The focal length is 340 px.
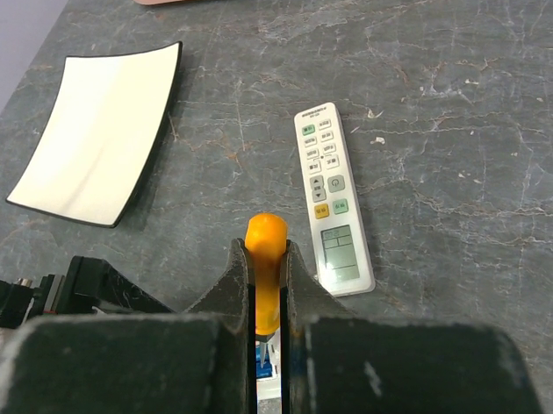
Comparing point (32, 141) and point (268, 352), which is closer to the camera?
point (268, 352)

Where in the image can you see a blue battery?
(262, 371)

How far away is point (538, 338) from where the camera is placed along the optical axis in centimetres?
19.3

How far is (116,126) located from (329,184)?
0.271 metres

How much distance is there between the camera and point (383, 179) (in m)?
0.258

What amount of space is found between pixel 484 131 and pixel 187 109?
0.279 meters

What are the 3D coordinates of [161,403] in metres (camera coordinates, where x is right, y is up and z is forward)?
(-0.010, -0.017, 0.029)

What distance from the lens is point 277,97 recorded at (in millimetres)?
323

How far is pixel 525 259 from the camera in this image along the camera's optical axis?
0.678 feet

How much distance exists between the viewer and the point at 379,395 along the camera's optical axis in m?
0.032

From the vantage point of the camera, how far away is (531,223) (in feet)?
0.692

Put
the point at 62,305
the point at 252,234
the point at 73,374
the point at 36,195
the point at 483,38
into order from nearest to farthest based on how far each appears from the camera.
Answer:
the point at 73,374
the point at 252,234
the point at 62,305
the point at 483,38
the point at 36,195

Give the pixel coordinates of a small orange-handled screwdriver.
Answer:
[265,269]

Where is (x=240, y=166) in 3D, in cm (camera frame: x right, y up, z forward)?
(-3.3, 3.7, 31.6)

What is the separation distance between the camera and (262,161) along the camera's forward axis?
30.7 cm

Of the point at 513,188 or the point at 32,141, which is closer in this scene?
the point at 513,188

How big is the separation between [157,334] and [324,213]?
0.717 feet

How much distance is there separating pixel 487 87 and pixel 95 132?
0.399 meters

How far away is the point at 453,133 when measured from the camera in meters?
0.246
